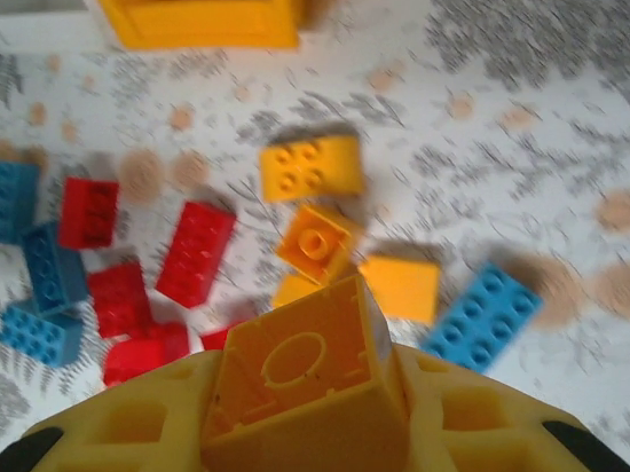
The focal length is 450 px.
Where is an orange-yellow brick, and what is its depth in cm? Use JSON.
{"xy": [403, 285], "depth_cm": 23.8}
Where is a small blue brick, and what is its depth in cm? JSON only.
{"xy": [495, 306], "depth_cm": 21.8}
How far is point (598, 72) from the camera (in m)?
0.220
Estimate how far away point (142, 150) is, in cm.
31.9
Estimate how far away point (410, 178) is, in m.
0.253
